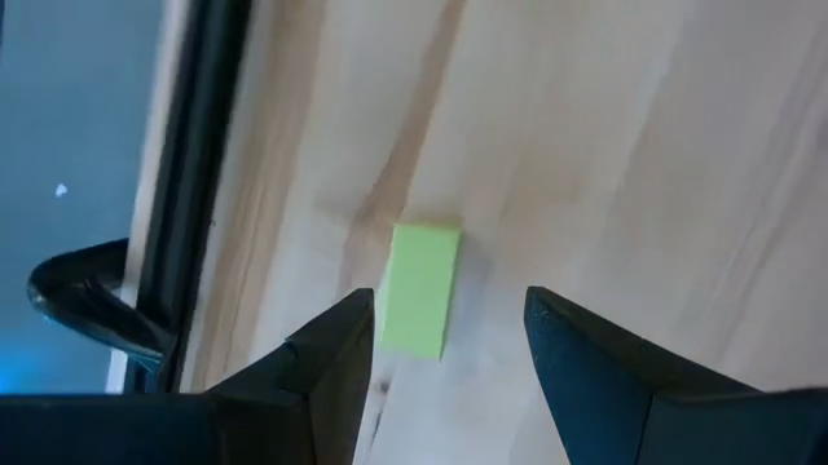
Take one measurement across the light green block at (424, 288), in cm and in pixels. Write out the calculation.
True size: about 3.6 cm
Edge pixels: (380, 282), (452, 293)
Size in the image = sqrt((452 - 380)^2 + (293 - 282)^2) = 73 px
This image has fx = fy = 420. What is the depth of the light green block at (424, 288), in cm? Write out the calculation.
Depth = focal length * true size / size in the image = 420 * 3.6 / 73 = 20.7 cm
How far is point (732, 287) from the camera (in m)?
0.181
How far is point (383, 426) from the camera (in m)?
0.222
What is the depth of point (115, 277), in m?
0.206
